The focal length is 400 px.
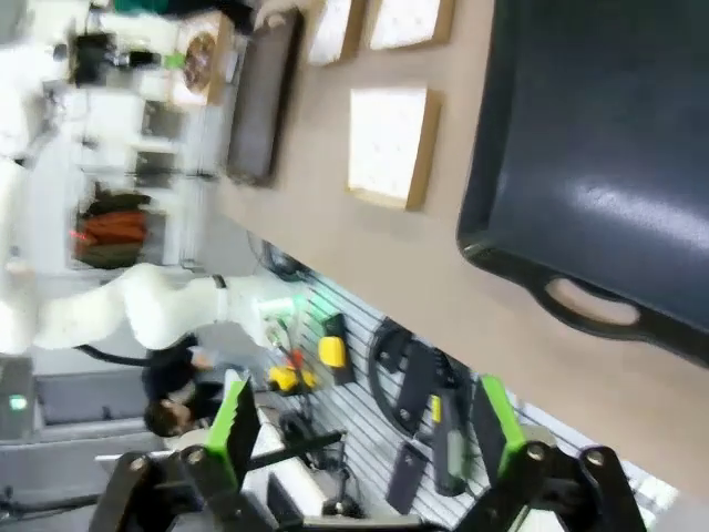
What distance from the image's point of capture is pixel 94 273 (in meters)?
3.48

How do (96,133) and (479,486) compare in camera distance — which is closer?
(479,486)

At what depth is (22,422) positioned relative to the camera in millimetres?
2769

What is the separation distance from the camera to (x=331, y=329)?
83.5cm

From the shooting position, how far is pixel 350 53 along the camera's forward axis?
55.2cm

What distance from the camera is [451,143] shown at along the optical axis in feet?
1.38

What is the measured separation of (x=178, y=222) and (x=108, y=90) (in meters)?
1.57

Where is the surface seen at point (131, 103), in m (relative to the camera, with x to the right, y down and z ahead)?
(-2.168, -1.654, 3.232)

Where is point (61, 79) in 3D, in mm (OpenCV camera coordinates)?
(-428, -284, 423)

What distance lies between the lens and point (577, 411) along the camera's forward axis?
30.6 centimetres

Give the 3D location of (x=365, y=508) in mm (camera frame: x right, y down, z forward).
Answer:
(21, 502, 765)

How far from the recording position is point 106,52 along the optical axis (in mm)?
454

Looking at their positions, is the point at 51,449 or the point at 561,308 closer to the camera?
the point at 561,308

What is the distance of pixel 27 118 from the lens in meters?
0.43

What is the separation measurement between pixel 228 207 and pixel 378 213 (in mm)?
590

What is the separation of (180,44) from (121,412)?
4.66 meters

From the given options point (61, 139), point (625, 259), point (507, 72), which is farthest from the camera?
point (61, 139)

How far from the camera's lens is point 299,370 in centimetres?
91.6

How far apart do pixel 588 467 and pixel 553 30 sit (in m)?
0.37

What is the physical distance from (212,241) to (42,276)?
6.099ft

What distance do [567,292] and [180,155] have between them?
410.8 centimetres

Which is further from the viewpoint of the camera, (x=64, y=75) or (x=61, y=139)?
(x=61, y=139)

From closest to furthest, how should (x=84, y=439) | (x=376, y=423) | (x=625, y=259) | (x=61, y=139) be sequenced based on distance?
(x=625, y=259) < (x=376, y=423) < (x=61, y=139) < (x=84, y=439)
